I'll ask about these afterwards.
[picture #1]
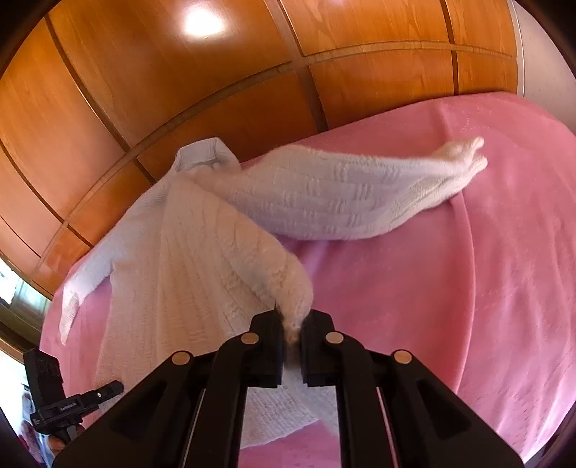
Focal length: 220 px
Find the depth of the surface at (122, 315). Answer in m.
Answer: 0.274 m
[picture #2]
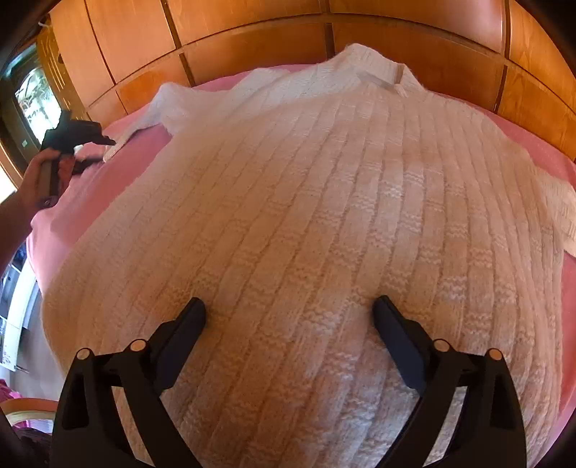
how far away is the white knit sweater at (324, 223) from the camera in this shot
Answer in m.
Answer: 0.124 m
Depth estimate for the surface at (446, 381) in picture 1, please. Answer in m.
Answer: 0.114 m
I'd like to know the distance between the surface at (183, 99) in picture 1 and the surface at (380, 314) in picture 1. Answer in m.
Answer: 0.514 m
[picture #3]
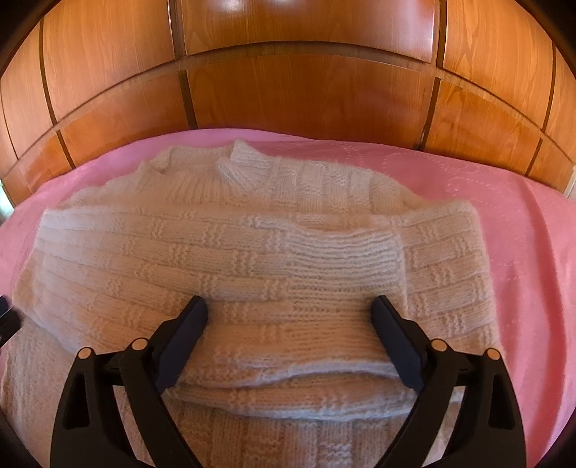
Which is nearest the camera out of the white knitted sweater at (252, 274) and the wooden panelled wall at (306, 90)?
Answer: the white knitted sweater
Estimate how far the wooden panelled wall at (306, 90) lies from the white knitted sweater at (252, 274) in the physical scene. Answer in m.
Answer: 0.279 m
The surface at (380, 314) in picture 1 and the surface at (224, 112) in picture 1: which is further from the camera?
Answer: the surface at (224, 112) in picture 1
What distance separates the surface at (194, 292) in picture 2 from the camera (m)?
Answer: 0.113 m
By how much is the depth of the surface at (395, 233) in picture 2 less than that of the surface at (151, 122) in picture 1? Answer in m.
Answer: 0.270 m
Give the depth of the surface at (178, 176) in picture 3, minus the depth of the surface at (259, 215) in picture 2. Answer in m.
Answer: 0.054 m
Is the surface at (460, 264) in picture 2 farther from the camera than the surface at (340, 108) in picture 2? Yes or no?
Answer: no
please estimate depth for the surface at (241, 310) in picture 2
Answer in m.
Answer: 0.105 m
